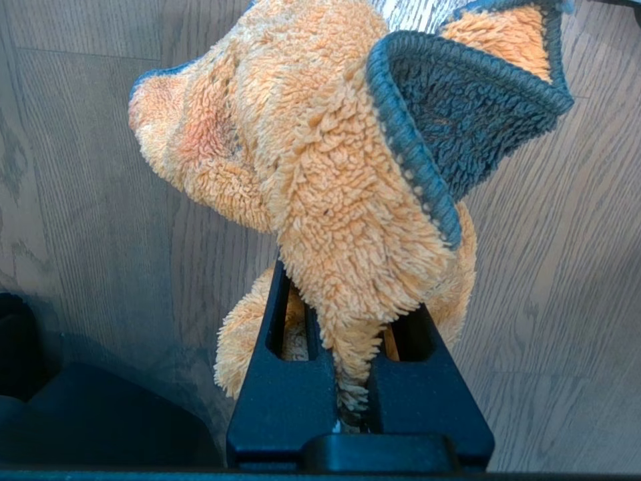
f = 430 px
When the surface at 171,337 and the surface at 63,400 are compared by distance to the camera, the closer is the surface at 63,400.
When the surface at 238,282 and the surface at 601,442 are compared by distance to the camera, the closer is the surface at 238,282.
When the surface at 595,194 and the surface at 207,425 are compared by distance to the camera, the closer is the surface at 595,194.
Relative to the camera, the surface at 619,256 sits at a depth of 18.0 inches.
Measured in 3D, the distance from the surface at 63,400 to the surface at 601,442 is 25.4 inches.
The surface at 619,256 lies at a distance from the surface at 238,282 of about 15.7 inches.
The surface at 171,337 lies at a distance from the surface at 207,425 of about 5.4 inches.
